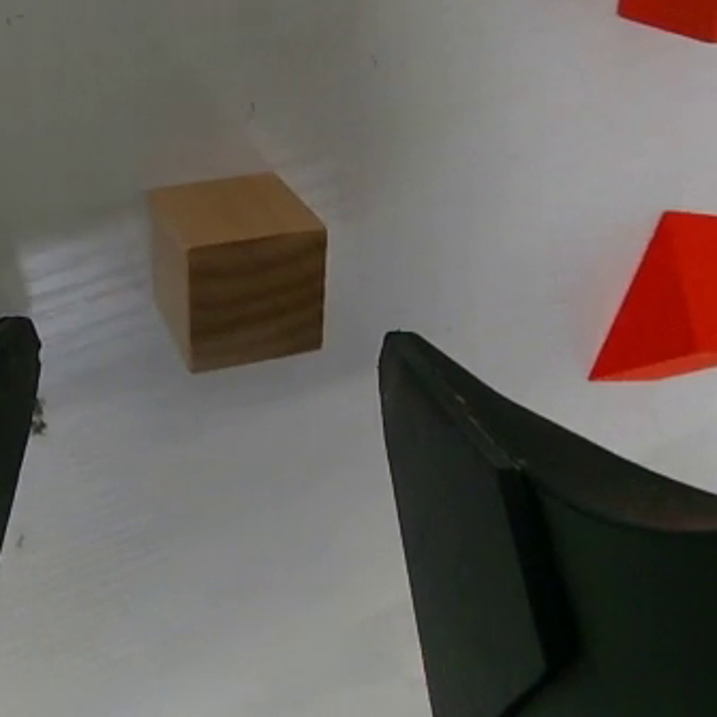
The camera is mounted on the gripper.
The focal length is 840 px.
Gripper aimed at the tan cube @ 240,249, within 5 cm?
Yes.

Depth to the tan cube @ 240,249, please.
Maybe 13.6 cm.

